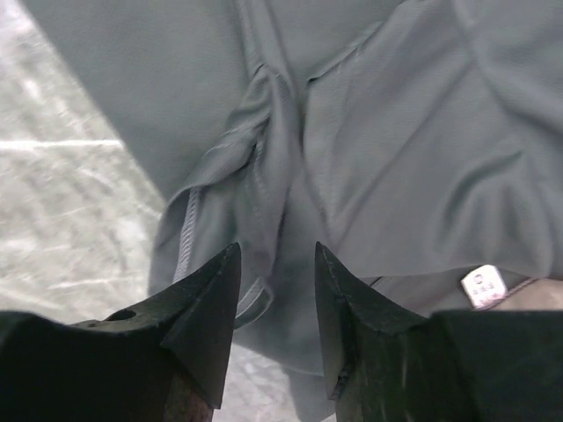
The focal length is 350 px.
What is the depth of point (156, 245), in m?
0.17
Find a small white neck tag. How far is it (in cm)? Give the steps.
Position in the image: (484, 285)
Opposite edges: (467, 295), (501, 277)
Apparent size = sqrt((501 - 467)^2 + (295 - 277)^2) = 38 px
Real size: about 2.5 cm
Depth = focal length * real size / apparent size = 350 * 2.5 / 38 = 23.0 cm
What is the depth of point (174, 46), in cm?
14.7
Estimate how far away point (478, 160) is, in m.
0.18
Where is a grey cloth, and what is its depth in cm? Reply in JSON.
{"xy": [385, 131], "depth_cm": 16.6}
